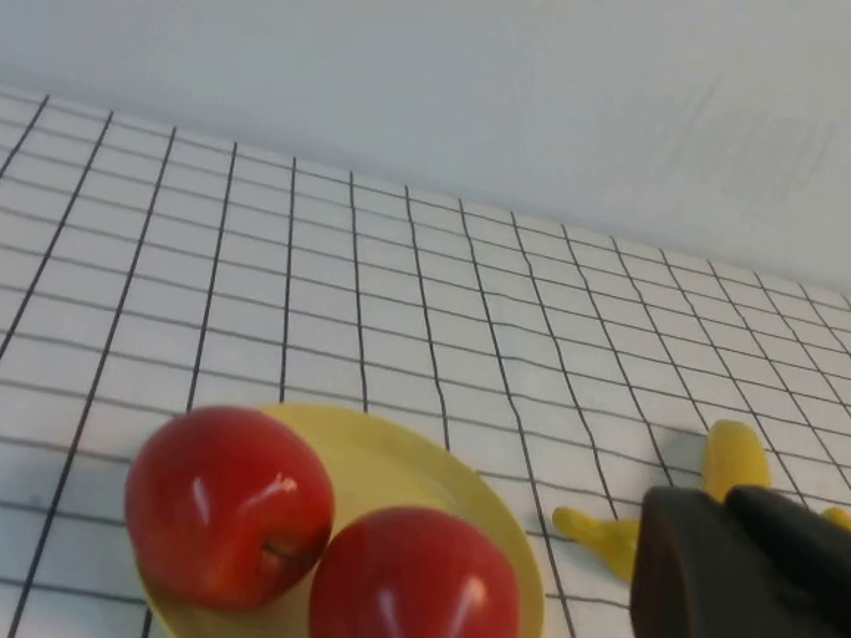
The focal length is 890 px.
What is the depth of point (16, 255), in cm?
53.7
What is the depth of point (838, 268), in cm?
83.6
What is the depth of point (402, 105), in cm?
72.6
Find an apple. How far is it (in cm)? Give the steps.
Pixel: (227, 492)
Edge pixels: (125, 508), (333, 508)
Apparent span = 333 − 125 = 208 px
True span ≈ 7.9 cm
Depth = focal length × true span ÷ apparent span = 890 × 7.9 ÷ 208 = 33.8 cm
